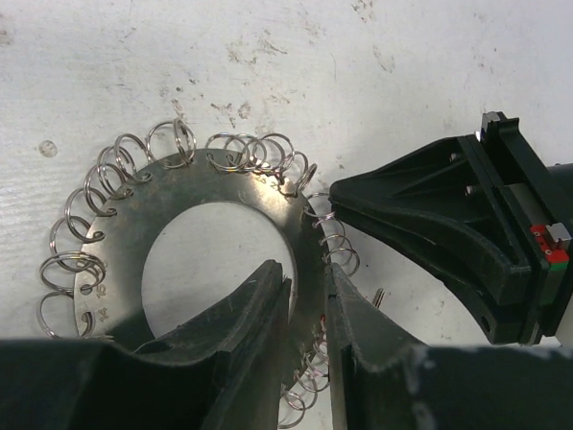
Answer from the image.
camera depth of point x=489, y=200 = 181 millimetres
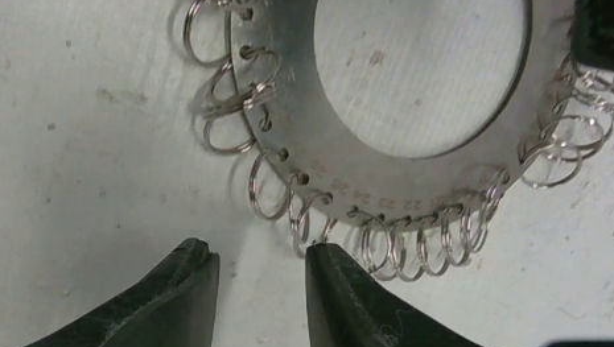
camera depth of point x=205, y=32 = 168 millimetres
